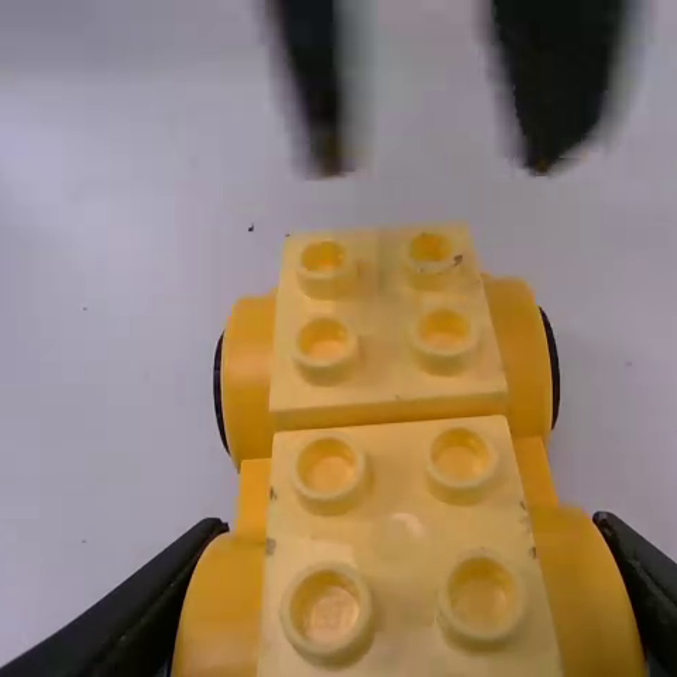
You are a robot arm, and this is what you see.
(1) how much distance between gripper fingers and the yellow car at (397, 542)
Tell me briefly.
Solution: 34 millimeters away.
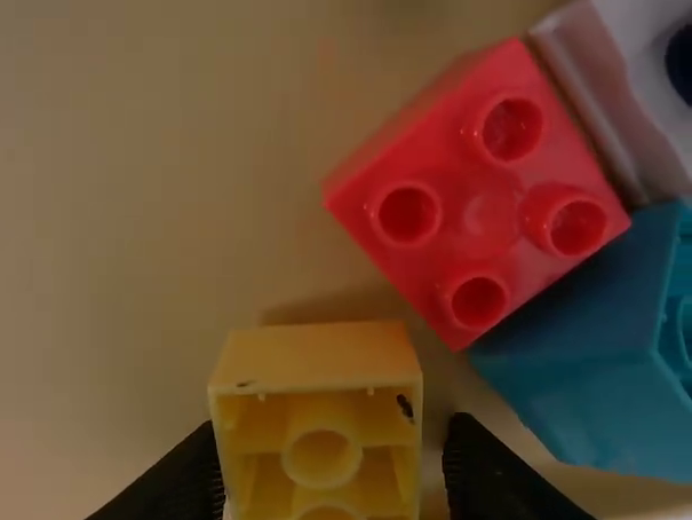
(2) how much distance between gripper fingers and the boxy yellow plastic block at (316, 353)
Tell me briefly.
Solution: 30 millimeters away.
